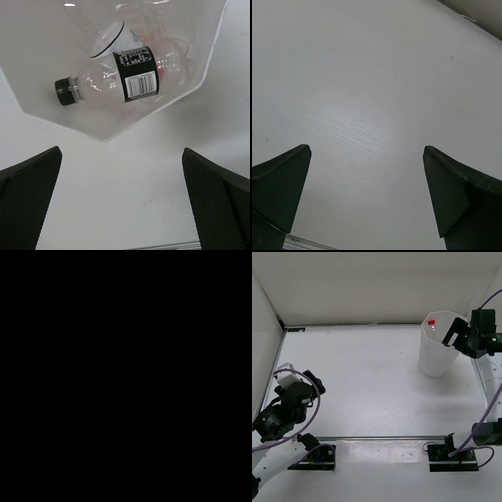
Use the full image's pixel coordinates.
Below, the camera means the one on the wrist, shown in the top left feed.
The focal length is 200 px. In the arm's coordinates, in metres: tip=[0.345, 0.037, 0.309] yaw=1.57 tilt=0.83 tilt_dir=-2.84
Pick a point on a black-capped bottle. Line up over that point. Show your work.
Black-capped bottle: pixel (119, 78)
Going straight down, the gripper lands at: (170, 121)
Error right in the image ≈ -0.026 m
Error up in the image ≈ 0.061 m
Image right, in the arm's axes = (cos(yaw), sin(yaw)) = (cos(1.57), sin(1.57)) = (0.001, 1.000)
Image up, in the arm's axes = (-sin(yaw), cos(yaw)) = (-1.000, 0.001)
Move = error right × image right + error up × image up = -0.026 × (0.001, 1.000) + 0.061 × (-1.000, 0.001) = (-0.061, -0.026) m
Goal = tip + move = (0.345, 0.037) + (-0.061, -0.026) = (0.284, 0.011) m
Distance to move = √((-0.061)² + (-0.026)²) = 0.066 m
Already lined up (within 0.02 m)? 0.066 ≥ 0.02, so no
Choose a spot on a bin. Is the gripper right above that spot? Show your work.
Bin: pixel (15, 57)
Going straight down, the gripper lands at: (170, 121)
Error right in the image ≈ -0.130 m
Error up in the image ≈ 0.083 m
Image right, in the arm's axes = (cos(yaw), sin(yaw)) = (cos(1.57), sin(1.57)) = (0.001, 1.000)
Image up, in the arm's axes = (-sin(yaw), cos(yaw)) = (-1.000, 0.001)
Move = error right × image right + error up × image up = -0.130 × (0.001, 1.000) + 0.083 × (-1.000, 0.001) = (-0.083, -0.130) m
Goal = tip + move = (0.345, 0.037) + (-0.083, -0.130) = (0.262, -0.093) m
Distance to move = √((-0.083)² + (-0.130)²) = 0.154 m
Lined up (within 0.02 m)? 0.154 ≥ 0.02, so no
